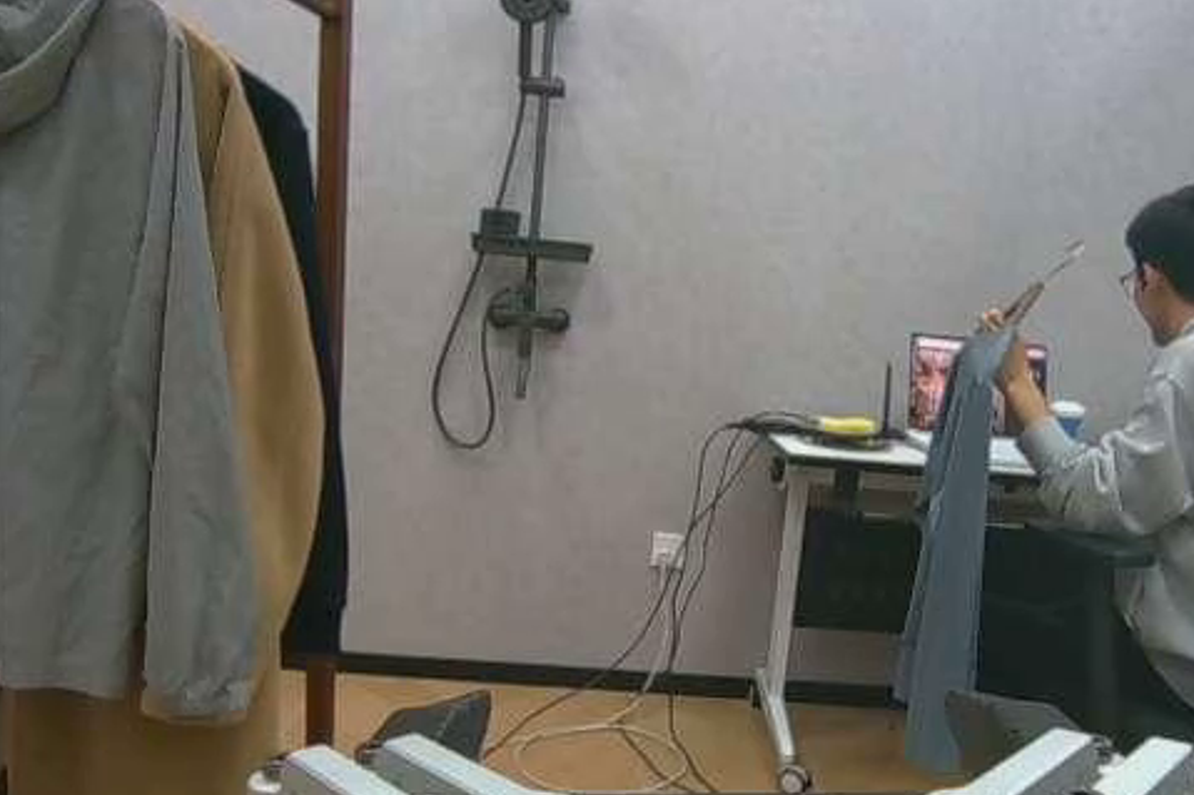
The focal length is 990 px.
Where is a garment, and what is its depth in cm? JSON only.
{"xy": [945, 601], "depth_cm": 148.5}
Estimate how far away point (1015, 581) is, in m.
1.838
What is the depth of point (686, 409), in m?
2.463
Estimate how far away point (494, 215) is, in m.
2.234
